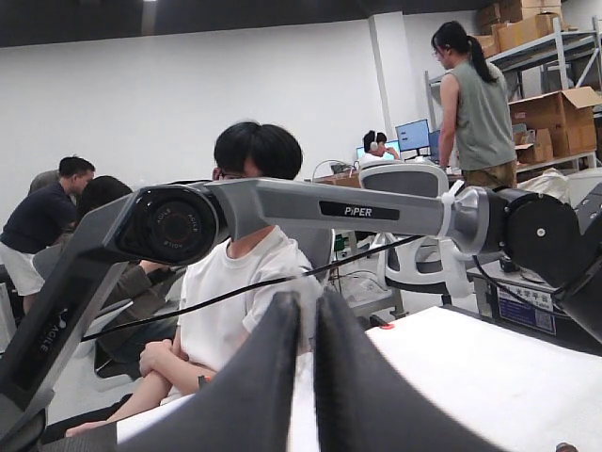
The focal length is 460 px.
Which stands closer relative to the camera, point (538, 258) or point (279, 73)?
point (538, 258)

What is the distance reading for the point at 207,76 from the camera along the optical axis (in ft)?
12.395

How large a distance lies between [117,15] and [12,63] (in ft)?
2.718

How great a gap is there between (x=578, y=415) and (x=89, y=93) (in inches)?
147.98

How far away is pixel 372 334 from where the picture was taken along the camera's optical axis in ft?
2.734

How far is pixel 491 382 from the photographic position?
0.600 m

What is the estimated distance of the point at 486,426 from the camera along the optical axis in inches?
20.21

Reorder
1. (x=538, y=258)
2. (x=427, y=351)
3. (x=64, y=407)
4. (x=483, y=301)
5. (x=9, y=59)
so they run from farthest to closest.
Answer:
(x=9, y=59), (x=64, y=407), (x=483, y=301), (x=427, y=351), (x=538, y=258)

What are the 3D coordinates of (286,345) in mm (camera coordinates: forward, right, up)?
(90, -4, -27)

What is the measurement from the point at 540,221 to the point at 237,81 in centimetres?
373.0

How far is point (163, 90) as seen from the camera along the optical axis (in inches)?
144.89

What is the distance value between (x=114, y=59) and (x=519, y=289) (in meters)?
3.579

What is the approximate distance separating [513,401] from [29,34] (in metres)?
3.923

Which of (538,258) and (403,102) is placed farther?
(403,102)

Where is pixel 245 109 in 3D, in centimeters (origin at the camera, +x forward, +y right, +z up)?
(387.3, -50.7, 81.6)

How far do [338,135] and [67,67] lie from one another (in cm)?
224.3

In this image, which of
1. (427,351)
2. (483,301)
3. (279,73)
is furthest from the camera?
(279,73)

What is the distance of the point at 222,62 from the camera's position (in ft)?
12.508

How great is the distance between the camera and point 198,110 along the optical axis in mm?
3754

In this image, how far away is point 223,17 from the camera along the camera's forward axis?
3.798 meters

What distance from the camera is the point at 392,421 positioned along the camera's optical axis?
0.067m

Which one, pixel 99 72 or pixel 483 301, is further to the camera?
pixel 99 72

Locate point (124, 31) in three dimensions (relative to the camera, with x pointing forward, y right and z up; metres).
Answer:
(3.583, -1.407, 1.355)
